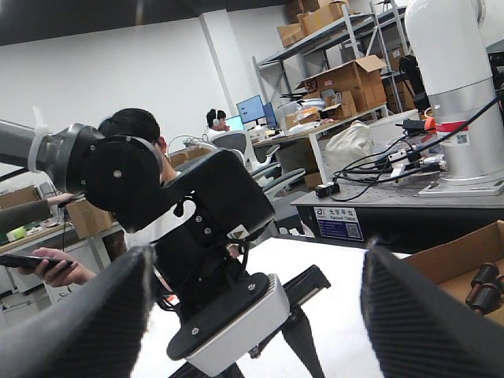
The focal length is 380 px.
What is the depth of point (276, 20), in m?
4.885
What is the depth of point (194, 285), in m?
0.260
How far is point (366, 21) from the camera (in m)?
3.833
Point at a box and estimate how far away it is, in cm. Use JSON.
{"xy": [90, 220], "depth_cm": 212.1}
